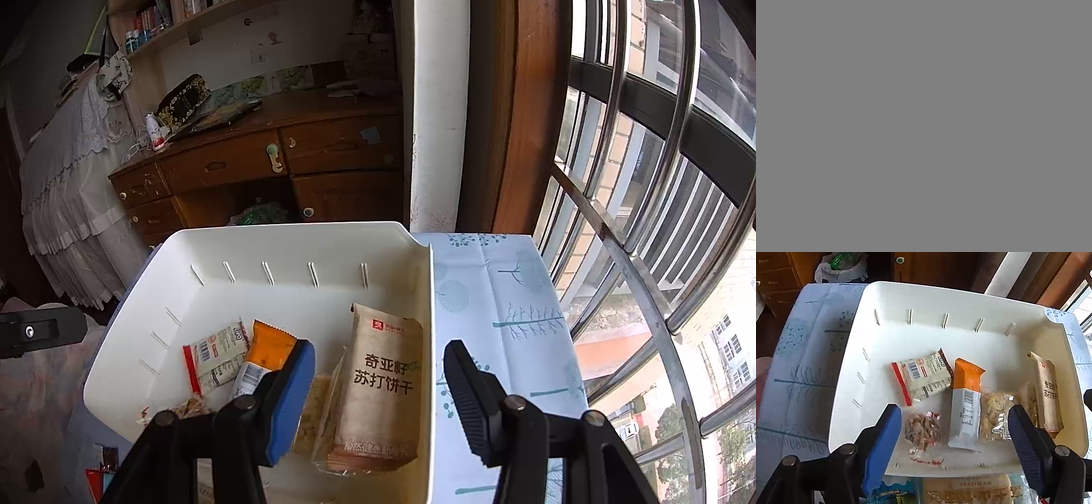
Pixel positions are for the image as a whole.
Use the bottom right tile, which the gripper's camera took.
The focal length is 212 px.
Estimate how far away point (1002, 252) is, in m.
0.543
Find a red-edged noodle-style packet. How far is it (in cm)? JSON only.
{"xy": [921, 377], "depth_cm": 30.1}
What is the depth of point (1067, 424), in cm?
26.6
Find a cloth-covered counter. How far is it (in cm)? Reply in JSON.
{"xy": [796, 363], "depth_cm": 27.9}
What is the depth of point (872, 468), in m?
0.071
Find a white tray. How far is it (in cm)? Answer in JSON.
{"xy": [940, 301], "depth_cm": 31.2}
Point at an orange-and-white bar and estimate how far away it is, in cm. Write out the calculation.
Position in the image: (966, 404)
Edges: (951, 403), (980, 405)
Size in pixels = √((980 - 951)² + (405 - 403)²) = 29 px
True size ≈ 4.0 cm
Depth = focal length · true size / size in pixels = 212 · 4.0 / 29 = 29.2 cm
